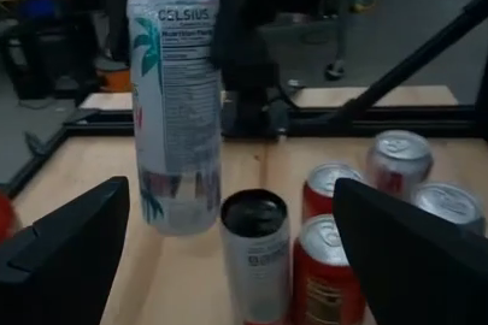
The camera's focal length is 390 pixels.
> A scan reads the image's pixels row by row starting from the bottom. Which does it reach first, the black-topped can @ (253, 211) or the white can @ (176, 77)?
the black-topped can
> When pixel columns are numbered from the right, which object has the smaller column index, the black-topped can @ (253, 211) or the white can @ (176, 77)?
the black-topped can
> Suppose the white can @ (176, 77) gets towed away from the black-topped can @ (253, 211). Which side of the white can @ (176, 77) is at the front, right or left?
left
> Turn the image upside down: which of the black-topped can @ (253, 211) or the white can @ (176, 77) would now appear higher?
the black-topped can
